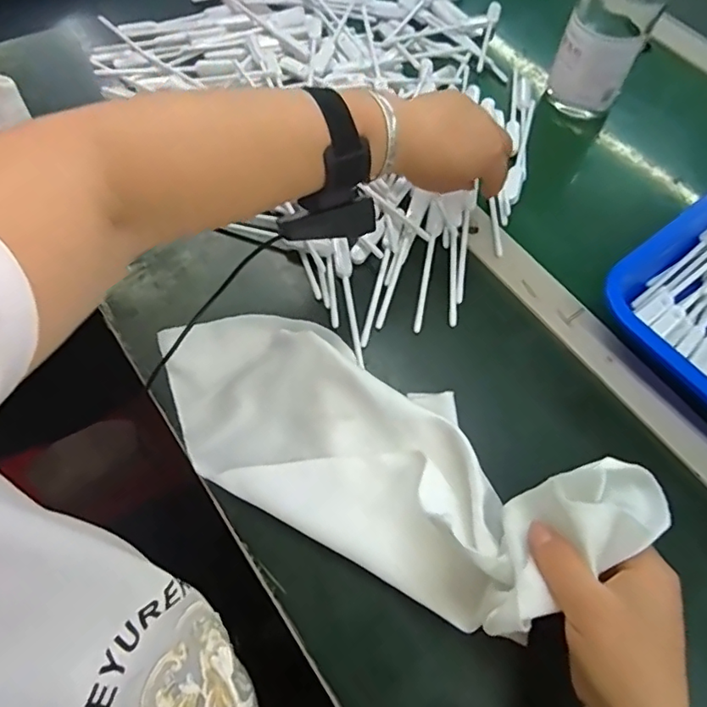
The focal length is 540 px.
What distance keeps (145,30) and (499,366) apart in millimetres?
537

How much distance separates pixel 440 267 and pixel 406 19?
0.337 m

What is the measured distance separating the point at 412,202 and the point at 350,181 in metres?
0.134

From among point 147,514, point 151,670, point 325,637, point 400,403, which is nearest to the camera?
point 151,670

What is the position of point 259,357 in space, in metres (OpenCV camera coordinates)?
(-0.074, 0.003, 0.426)

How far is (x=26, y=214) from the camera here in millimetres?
253

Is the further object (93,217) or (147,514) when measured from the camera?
(147,514)

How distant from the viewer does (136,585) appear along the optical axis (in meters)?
0.261

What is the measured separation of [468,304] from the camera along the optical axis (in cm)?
45.9

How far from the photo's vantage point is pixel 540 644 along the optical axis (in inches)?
13.20

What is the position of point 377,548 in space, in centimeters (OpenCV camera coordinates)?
(1.6, 12.6, 34.7)

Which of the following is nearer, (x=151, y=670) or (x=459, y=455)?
(x=151, y=670)

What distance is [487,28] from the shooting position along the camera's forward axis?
24.73 inches

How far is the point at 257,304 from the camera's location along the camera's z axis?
471mm

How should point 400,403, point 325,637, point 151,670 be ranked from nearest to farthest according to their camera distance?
point 151,670 → point 325,637 → point 400,403

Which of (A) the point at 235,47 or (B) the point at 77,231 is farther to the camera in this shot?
(A) the point at 235,47

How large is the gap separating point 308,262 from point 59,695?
0.342 m

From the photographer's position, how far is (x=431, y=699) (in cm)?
33.1

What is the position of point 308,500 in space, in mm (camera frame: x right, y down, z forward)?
(-30, 99, 360)

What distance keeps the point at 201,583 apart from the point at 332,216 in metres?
0.438

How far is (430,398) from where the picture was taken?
1.353 ft

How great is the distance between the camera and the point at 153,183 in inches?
11.04

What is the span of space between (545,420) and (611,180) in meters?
0.367
